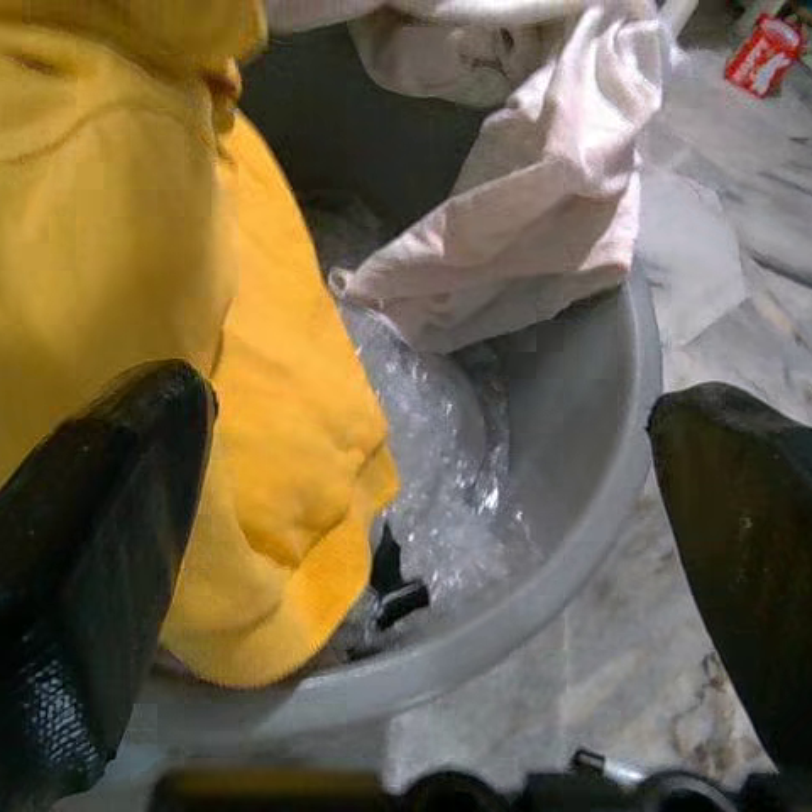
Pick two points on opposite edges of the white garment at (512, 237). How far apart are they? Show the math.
Physical span: about 15.9 cm
Edge pixels: (412, 344), (661, 81)
Apparent span = sqrt((661 - 412)^2 + (344 - 81)^2) = 362 px
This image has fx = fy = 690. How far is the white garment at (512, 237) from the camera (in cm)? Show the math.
Depth = focal length * physical span / apparent span = 690 * 15.9 / 362 = 30.3 cm
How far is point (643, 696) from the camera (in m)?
0.829
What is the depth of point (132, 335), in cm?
15.3
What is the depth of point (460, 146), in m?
0.344
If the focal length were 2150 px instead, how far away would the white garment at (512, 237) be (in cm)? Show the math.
Depth = focal length * physical span / apparent span = 2150 * 15.9 / 362 = 94.4 cm
